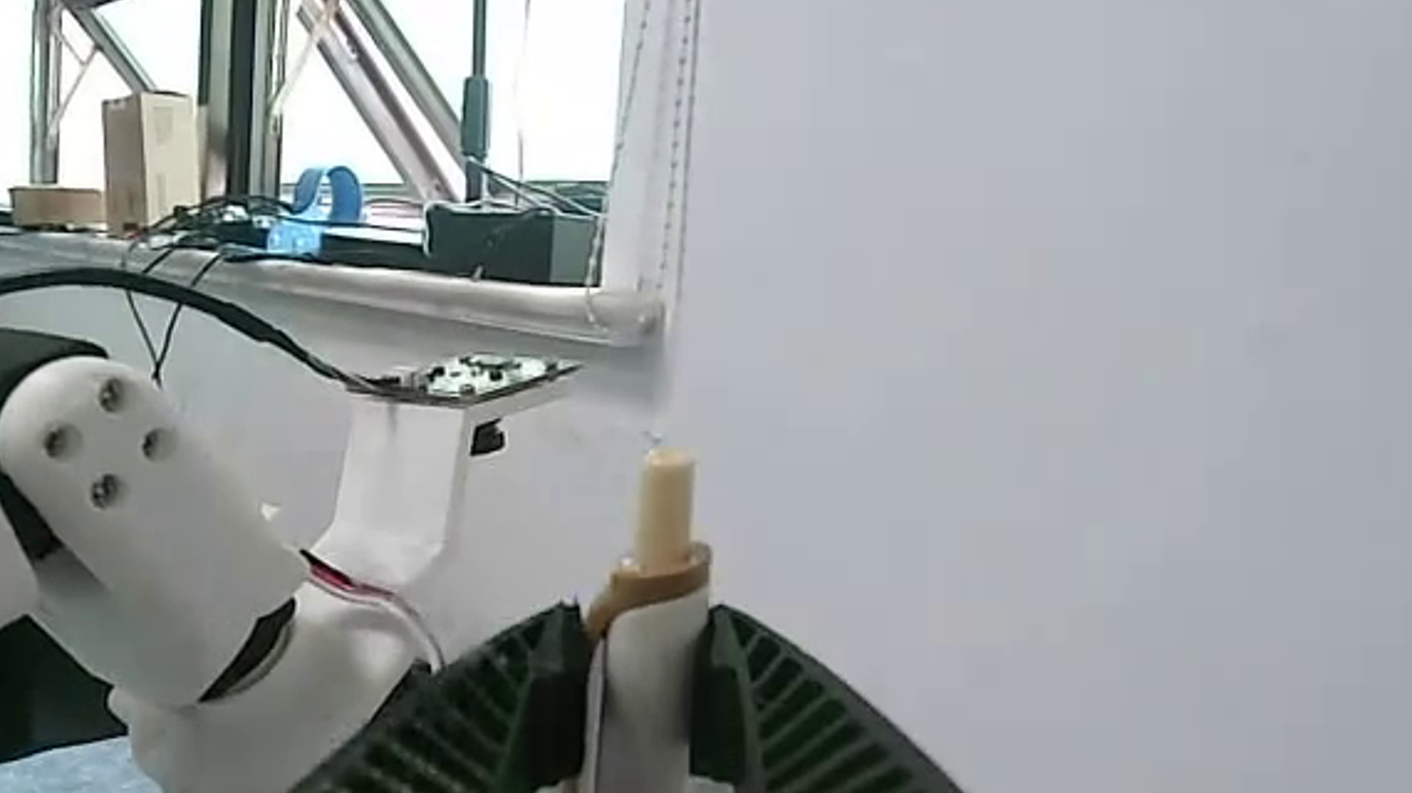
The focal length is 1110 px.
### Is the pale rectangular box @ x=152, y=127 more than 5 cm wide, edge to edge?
yes

